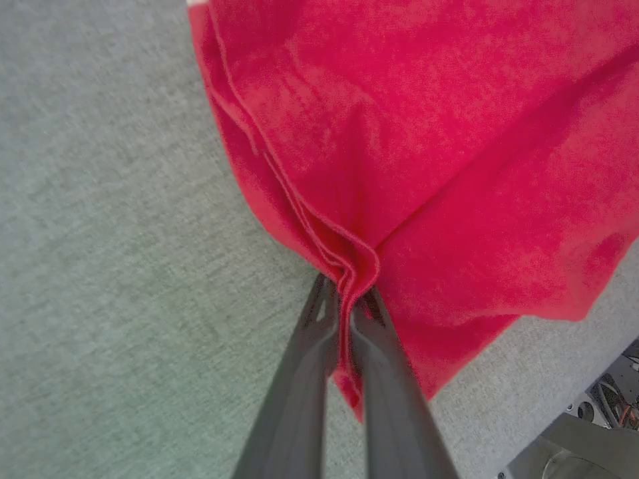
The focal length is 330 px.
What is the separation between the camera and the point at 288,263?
0.12 m

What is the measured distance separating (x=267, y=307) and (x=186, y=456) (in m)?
0.06

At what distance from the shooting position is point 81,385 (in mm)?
111

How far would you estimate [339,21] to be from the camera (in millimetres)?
103

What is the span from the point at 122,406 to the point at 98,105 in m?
0.10

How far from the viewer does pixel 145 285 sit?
0.373 ft

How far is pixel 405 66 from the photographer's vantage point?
0.11m

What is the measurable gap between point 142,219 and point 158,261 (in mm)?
15

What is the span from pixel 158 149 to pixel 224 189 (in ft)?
0.08

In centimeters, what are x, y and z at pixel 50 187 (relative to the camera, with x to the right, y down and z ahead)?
(-8.7, -1.7, 11.2)

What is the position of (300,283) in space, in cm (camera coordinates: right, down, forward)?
(-0.7, 1.6, 12.0)

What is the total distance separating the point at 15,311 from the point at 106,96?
0.08 metres

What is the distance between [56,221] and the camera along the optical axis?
0.367 ft

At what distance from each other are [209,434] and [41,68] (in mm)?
137

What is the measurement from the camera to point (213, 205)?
0.12 meters

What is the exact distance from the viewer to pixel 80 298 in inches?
4.40

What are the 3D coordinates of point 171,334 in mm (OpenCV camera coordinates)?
(-49, 32, 114)

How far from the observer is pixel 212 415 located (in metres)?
0.12
